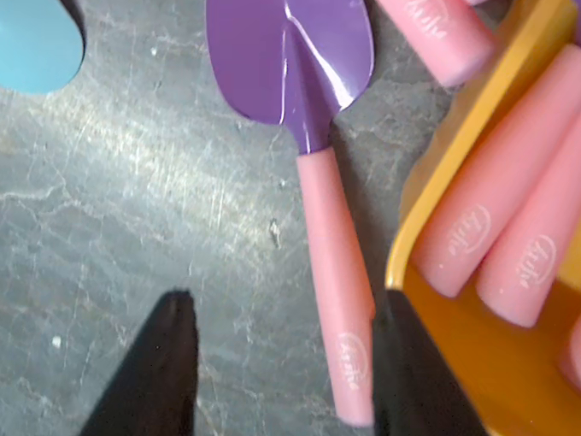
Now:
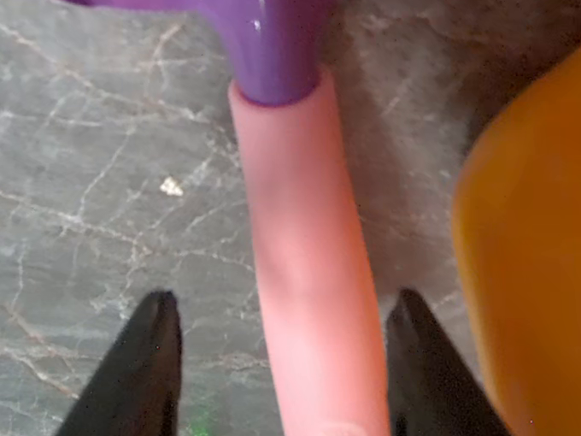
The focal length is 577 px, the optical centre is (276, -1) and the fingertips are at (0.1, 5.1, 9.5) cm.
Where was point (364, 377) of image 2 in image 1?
[358, 302]
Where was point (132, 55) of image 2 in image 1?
[261, 149]
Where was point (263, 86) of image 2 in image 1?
[304, 147]
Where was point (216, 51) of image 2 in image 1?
[291, 146]
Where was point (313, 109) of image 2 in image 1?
[324, 156]
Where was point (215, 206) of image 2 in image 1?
[294, 244]
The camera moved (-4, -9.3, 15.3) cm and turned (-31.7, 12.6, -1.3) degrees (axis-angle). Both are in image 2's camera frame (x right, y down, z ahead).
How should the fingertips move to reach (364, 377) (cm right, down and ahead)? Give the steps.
In image 1: (358, 302)
Lens distortion: small
Corrected for the turn = (358, 302) rotated by (31.7, -12.6, 1.3) degrees = (223, -43)
Shift in y = -43 - 377 = -420 px
Pixels from centre = -43 - (-1) = -42 px
Depth = (focal length × move down - pixels from centre × move ahead) / shift = (577 × (-9.3) - (-42) × 15.3) / (-420) = (-5366.1 - (-642.6)) / (-420) = -4723.5 / (-420) = 11.2 cm
Right of the camera ≈ 1.7 cm
Down from the camera ≈ 6.8 cm
From the fingertips = (right, down, depth) - fingertips = (1.7, 6.8, 11.2) - (0.1, 5.1, 9.5) = (1.6, 1.7, 1.7) cm
Between the fingers? no
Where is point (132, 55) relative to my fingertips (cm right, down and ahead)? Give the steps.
In image 1: (261, 149)
Lens distortion: small, but non-square pixels can throw off triangulation
Depth by eye ≈ 9.9 cm
Right of the camera = (x - centre x) × depth / focal length = (132 - 276) × 9.9 / 577 = -2.5 cm
Down from the camera = (y - centre y) × depth / focal length = (55 - (-1)) × 9.9 / 577 = 1.0 cm
From the fingertips = (right, down, depth) - fingertips = (-2.5, 1.0, 9.9) - (0.1, 5.1, 9.5) = (-2.6, -4.1, 0.4) cm
Between the fingers? no
